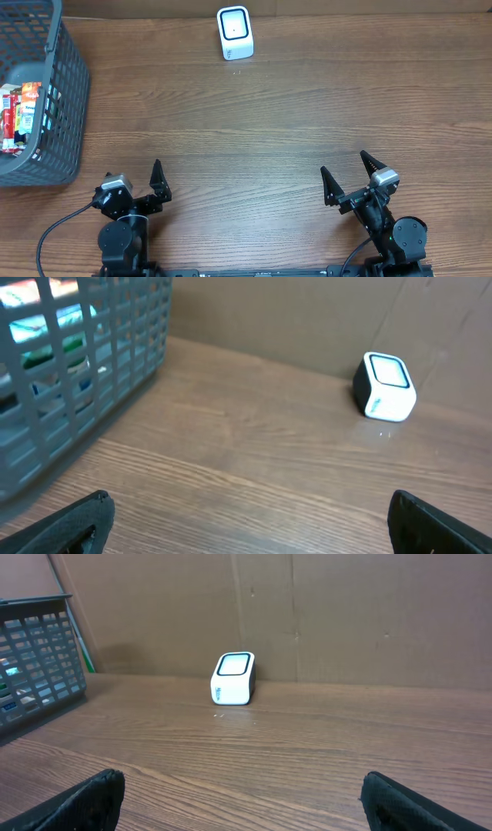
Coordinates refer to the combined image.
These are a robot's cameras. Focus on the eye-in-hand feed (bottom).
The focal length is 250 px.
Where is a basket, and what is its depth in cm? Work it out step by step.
Pixel: (38, 650)
Endpoints: (33, 597), (43, 710)
Size in pixels = √((43 - 33)² + (710 - 597)²) = 113 px
True size ≈ 25.4 cm
Depth = focal length · true size / size in pixels = 250 · 25.4 / 113 = 56.2 cm
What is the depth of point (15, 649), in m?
0.518
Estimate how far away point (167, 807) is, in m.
0.327
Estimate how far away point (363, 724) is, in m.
0.440
